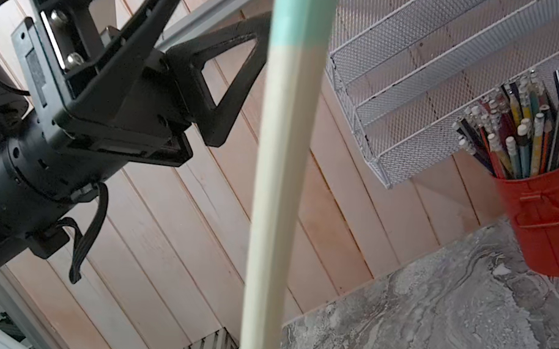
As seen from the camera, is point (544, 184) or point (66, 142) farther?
point (544, 184)

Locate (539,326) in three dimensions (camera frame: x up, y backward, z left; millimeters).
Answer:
(-138, -400, -249)

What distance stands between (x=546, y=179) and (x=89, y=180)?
0.40 meters

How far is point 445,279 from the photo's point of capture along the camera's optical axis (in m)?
0.53

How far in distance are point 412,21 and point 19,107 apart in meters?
0.46

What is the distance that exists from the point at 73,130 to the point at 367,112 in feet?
1.50

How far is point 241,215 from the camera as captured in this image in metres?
0.66

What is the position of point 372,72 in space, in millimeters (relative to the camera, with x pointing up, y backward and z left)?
(127, -588, -124)

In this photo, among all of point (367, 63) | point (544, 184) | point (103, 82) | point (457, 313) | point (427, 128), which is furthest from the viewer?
point (367, 63)

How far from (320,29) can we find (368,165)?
605 millimetres

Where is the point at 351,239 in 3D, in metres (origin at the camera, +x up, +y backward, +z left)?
(-0.103, -0.674, -0.115)

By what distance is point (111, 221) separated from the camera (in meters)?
0.65

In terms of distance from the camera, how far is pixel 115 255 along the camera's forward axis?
26.29 inches

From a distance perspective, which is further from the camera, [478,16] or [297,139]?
[478,16]

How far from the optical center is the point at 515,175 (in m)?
0.43

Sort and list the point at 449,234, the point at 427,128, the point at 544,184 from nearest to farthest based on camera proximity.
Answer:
the point at 544,184, the point at 427,128, the point at 449,234

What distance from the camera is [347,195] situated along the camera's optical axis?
65.7cm

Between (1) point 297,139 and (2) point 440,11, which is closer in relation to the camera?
(1) point 297,139

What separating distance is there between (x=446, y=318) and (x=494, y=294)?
5.7 centimetres

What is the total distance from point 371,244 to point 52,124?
0.57 m

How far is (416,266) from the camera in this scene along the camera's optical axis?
1.902 feet

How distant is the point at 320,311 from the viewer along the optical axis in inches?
23.64

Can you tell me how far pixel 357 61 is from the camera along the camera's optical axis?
0.56 m
